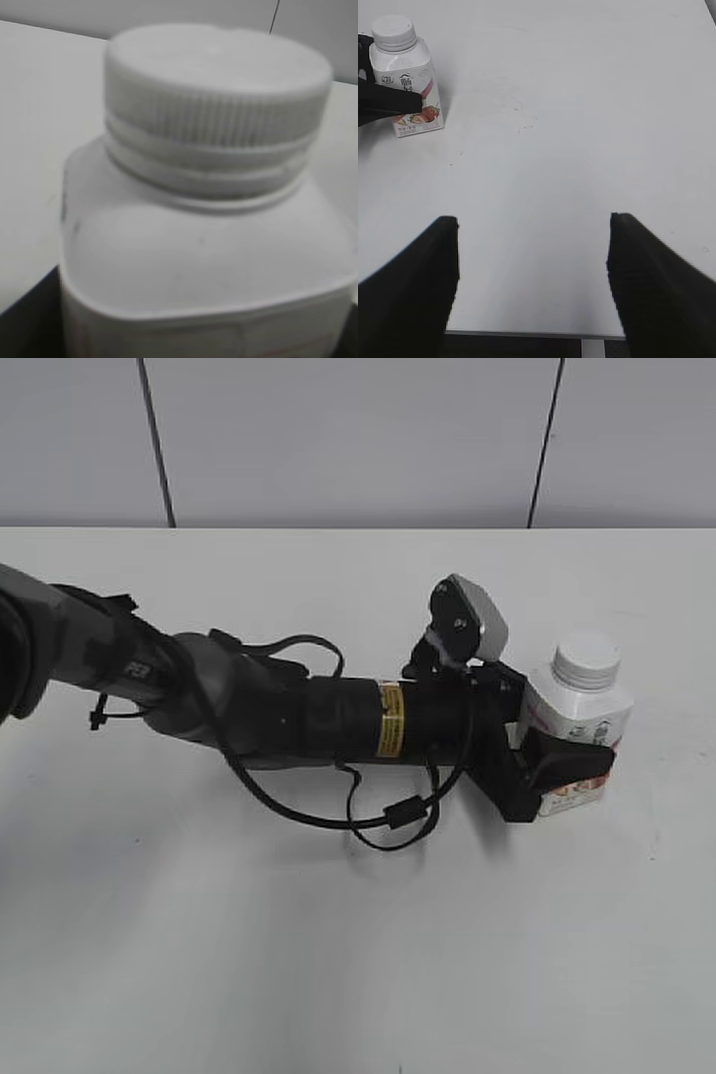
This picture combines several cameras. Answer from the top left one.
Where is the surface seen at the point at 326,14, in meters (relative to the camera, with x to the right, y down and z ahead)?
(0.164, -0.184, 0.438)

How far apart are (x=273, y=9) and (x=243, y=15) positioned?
3.5 centimetres

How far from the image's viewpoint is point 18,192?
0.729 ft

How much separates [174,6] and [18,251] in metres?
0.38

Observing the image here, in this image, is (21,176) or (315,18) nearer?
(21,176)

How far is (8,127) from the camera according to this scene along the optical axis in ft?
0.92

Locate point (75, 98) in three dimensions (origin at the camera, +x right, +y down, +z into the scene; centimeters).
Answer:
(-9.0, -7.0, 33.5)

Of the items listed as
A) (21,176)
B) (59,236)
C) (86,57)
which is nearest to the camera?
(59,236)

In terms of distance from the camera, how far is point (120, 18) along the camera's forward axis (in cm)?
48.3

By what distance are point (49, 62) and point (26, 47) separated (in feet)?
0.18

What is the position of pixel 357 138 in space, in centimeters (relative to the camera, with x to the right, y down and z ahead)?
(15.3, -3.5, 33.8)

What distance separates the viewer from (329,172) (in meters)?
0.28

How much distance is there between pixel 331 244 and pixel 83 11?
0.42 meters

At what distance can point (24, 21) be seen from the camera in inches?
19.97

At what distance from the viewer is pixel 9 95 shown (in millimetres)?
322

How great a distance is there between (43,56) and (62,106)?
0.403ft

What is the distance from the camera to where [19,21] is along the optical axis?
1.668ft

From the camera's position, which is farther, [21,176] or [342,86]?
[342,86]

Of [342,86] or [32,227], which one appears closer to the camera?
[32,227]

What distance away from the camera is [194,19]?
1.537ft

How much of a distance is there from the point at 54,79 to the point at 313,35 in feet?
0.96

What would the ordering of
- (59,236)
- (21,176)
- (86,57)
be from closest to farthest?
1. (59,236)
2. (21,176)
3. (86,57)

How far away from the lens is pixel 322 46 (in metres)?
0.45
